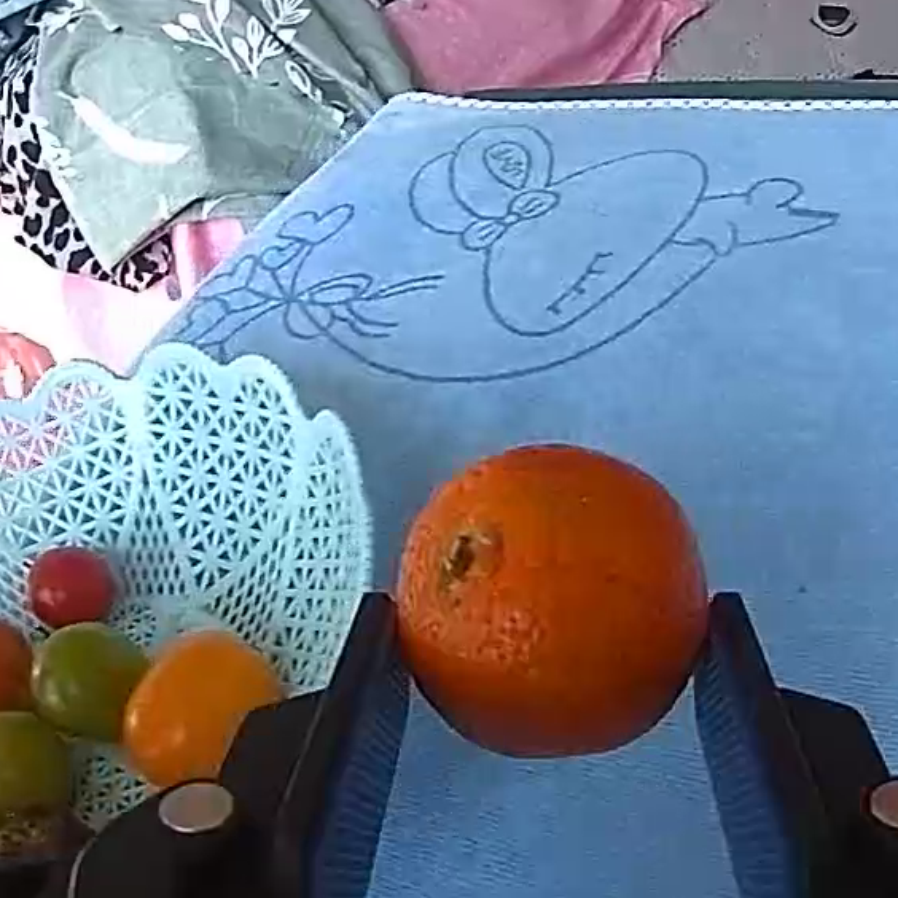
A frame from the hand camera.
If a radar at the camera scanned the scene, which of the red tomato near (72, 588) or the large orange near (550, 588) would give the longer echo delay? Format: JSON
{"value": "the red tomato"}
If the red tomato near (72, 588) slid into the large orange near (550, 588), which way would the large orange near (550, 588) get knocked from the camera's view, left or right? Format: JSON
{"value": "right"}
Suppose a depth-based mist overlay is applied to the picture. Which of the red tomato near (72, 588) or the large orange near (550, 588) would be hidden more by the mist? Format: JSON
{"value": "the red tomato"}
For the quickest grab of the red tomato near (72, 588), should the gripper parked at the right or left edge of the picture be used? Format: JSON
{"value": "left"}
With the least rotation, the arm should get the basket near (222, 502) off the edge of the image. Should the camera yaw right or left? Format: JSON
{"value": "right"}
